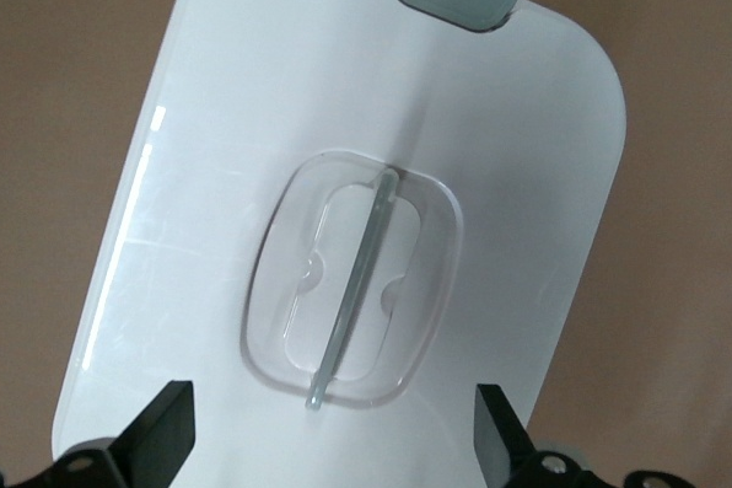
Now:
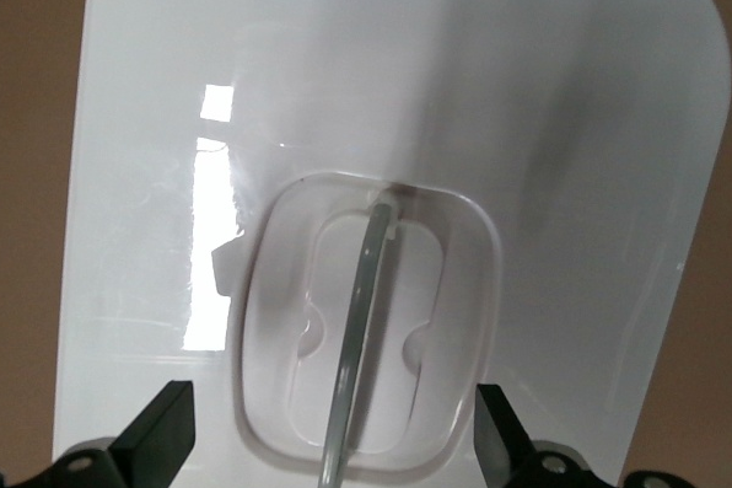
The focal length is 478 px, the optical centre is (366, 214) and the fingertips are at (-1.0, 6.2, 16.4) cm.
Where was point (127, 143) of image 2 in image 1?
[193, 107]
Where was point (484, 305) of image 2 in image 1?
[445, 268]
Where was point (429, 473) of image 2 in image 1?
[386, 402]
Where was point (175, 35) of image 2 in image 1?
[245, 33]
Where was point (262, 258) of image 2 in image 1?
[281, 211]
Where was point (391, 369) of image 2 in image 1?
[370, 310]
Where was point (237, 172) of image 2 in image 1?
[275, 142]
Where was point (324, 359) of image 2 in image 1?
[320, 298]
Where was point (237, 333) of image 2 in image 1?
[251, 271]
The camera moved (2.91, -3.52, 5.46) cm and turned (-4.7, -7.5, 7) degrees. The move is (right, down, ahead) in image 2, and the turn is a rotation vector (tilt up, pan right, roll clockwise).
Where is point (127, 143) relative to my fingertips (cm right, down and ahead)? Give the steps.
Match in image 1: (193, 107)
Lens distortion: small
Without the rotation = (193, 107) rotated by (4.7, 7.5, -7) degrees = (244, 88)
Parallax in x = 244 - 127 = 117 px
Pixels from centre = 244 - 366 = -122 px
Depth = (focal length * move right - pixels from centre * move ahead) / parallax = (478 * 2.91 - (-122) * 5.46) / 117 = (1390.98 - (-666.12)) / 117 = 2057.1 / 117 = 17.6 cm
Right of the camera = (x - centre x) * depth / focal length = (127 - 366) * 17.6 / 478 = -8.8 cm
Down from the camera = (y - centre y) * depth / focal length = (143 - 214) * 17.6 / 478 = -2.6 cm
From the fingertips = (right, down, depth) - fingertips = (-8.8, -2.6, 17.6) - (-1.0, 6.2, 16.4) = (-7.8, -8.8, 1.2) cm
Is that point where the fingertips would close? no
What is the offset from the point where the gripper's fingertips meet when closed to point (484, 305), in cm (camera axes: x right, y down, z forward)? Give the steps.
Match in image 1: (445, 268)
Lens distortion: small
Without the rotation = (445, 268) rotated by (4.7, 7.5, -7) degrees = (514, 216)
Parallax in y = 216 - 305 = -89 px
Pixels from centre = 216 - 214 = 2 px
Depth = (focal length * move down - pixels from centre * move ahead) / parallax = (478 * (-3.52) - 2 * 5.46) / (-89) = (-1682.56 - 10.92) / (-89) = -1693.48 / (-89) = 19.0 cm
Right of the camera = (x - centre x) * depth / focal length = (484 - 366) * 19.0 / 478 = 4.7 cm
Down from the camera = (y - centre y) * depth / focal length = (305 - 214) * 19.0 / 478 = 3.6 cm
From the fingertips = (right, down, depth) - fingertips = (4.7, 3.6, 19.0) - (-1.0, 6.2, 16.4) = (5.7, -2.6, 2.6) cm
Is that point where the fingertips would close? no
